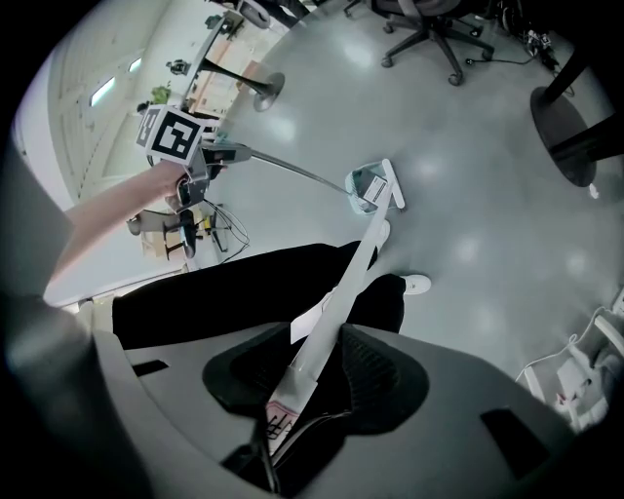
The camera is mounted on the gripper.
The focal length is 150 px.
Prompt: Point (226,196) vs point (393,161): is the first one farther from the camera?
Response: yes

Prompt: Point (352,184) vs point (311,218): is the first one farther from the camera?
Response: no

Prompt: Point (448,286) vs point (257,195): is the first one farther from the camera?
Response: no

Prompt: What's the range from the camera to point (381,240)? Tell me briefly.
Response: Somewhere near 74.6 centimetres.

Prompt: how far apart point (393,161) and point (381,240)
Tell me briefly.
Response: Estimated: 42.5 centimetres.

